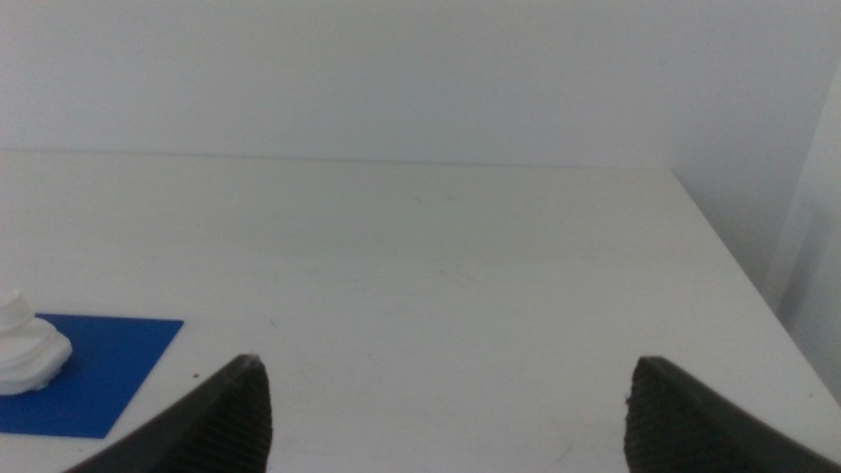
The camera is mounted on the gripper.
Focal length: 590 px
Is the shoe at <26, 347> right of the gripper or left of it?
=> The answer is left.
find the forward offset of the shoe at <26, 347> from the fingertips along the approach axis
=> I'd say 18.6 centimetres.
